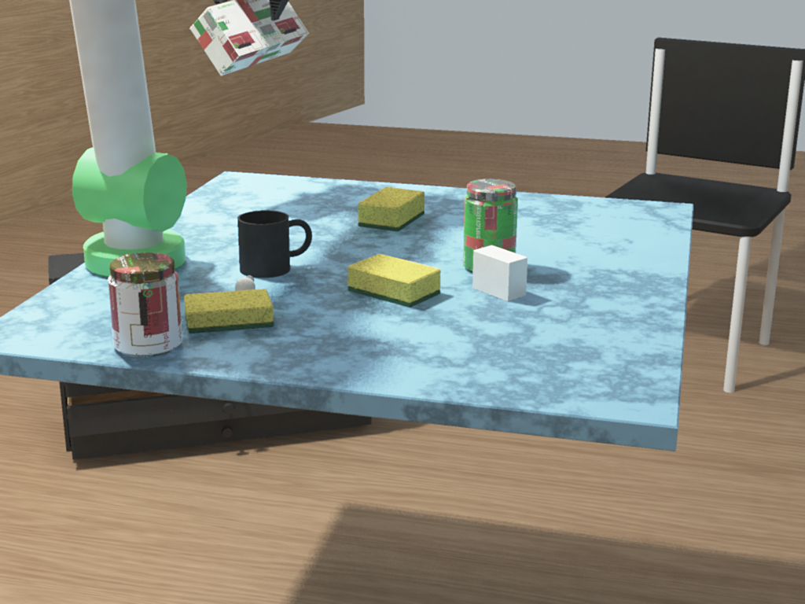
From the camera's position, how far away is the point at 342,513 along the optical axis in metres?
2.613

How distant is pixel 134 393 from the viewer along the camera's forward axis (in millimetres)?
2923

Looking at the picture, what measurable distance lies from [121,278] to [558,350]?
529mm

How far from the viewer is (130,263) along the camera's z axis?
143.2 centimetres

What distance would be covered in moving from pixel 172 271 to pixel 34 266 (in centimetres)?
288.3

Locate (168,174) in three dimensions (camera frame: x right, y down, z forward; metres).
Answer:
(-0.331, -0.181, 1.710)

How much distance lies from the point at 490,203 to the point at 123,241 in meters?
0.523

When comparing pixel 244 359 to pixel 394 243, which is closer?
pixel 244 359

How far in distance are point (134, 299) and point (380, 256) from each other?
401 mm

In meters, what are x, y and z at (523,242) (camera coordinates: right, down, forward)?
(0.188, -0.092, 1.876)

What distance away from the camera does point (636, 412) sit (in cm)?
131.2

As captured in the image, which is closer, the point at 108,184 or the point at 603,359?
the point at 603,359

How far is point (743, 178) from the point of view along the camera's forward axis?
5314 millimetres

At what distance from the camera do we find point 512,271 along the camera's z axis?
161.9 centimetres

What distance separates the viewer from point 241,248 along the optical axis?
171.4 cm

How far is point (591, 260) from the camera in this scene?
1.795m

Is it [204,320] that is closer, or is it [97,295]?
[204,320]
